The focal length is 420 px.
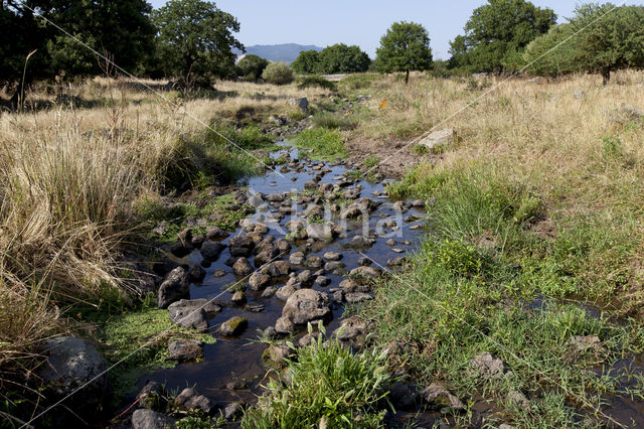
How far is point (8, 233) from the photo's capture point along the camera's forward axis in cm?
379

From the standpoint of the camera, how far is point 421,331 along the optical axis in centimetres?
354

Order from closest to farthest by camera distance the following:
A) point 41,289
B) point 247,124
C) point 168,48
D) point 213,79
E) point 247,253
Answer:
point 41,289, point 247,253, point 247,124, point 168,48, point 213,79

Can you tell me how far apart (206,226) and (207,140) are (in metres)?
4.35

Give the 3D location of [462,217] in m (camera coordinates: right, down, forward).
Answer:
(1.77, 0.03, 5.26)

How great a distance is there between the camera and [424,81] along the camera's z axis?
16453 mm

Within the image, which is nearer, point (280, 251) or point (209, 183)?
point (280, 251)

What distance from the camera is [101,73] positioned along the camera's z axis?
17.5 metres

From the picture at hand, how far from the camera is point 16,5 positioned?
624 inches

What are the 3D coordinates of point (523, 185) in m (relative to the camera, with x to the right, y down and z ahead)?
(2.77, -0.39, 5.73)

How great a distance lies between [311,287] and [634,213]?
3.74 metres

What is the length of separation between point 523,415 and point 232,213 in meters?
5.25

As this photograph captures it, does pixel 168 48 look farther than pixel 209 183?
Yes

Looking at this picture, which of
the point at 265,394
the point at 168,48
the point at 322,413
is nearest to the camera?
the point at 322,413

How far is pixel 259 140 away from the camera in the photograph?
13.3 m

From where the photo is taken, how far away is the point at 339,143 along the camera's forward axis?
12109 mm

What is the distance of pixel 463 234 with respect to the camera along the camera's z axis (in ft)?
16.8

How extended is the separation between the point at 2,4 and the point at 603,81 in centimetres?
2065

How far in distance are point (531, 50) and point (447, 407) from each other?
967 inches

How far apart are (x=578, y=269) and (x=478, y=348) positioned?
1.92 meters

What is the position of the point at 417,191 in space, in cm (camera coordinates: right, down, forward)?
(171, -41, 753)

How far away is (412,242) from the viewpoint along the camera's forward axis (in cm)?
571

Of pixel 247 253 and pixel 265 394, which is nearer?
pixel 265 394
